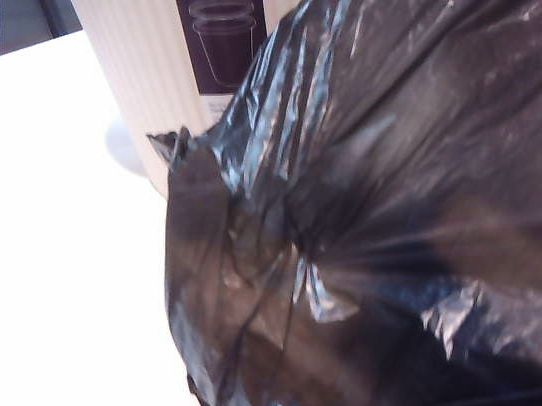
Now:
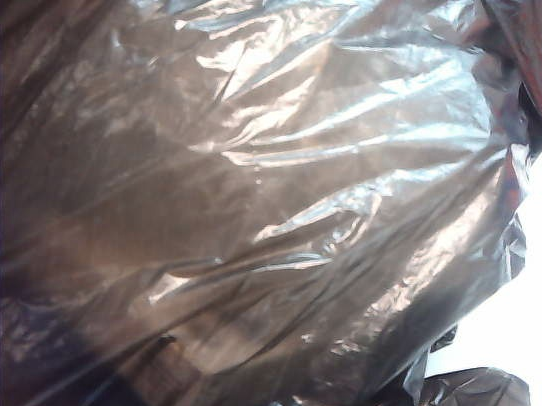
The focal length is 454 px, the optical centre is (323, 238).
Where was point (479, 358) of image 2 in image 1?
out of view
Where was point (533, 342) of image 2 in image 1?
out of view
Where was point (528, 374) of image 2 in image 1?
out of view
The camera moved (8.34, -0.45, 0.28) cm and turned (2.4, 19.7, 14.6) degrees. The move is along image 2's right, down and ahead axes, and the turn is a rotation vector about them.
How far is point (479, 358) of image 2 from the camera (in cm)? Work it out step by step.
In image 1: out of view, so can't triangulate
Depth: about 23.7 cm
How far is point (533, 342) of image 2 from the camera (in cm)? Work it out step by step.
In image 1: out of view, so can't triangulate
Depth: about 24.4 cm
